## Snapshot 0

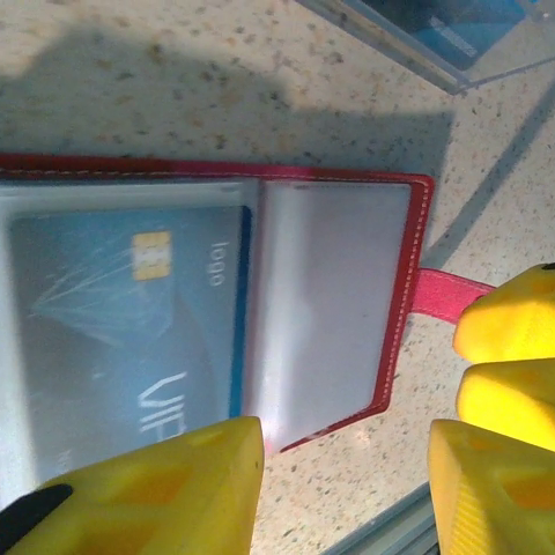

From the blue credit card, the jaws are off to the right as seen in the photo.
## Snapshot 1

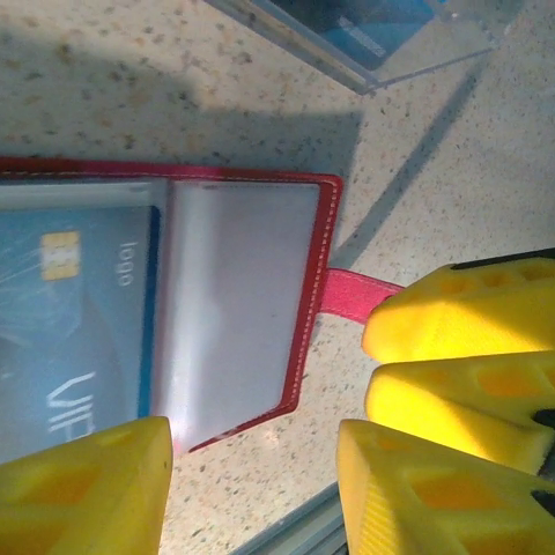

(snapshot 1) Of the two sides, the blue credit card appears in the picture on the left.
